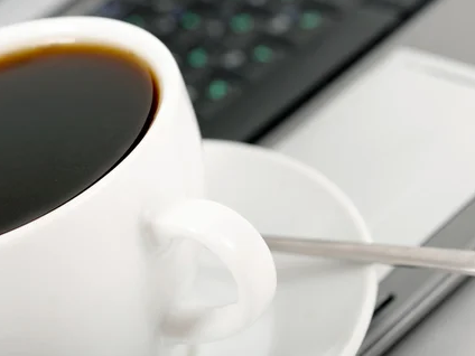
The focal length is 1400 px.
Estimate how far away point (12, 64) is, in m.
0.368
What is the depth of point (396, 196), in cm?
39.1
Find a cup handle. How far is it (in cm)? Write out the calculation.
Position in the image: (232, 256)
Endpoints: (207, 200), (231, 335)
Apparent size = √((231 − 207)² + (335 − 200)²) = 137 px
Actual size ≈ 3.1 cm
Depth = focal length × actual size ÷ apparent size = 1400 × 3.1 ÷ 137 = 31.7 cm
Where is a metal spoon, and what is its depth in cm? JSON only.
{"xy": [407, 255], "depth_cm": 34.8}
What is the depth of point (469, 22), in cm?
45.1
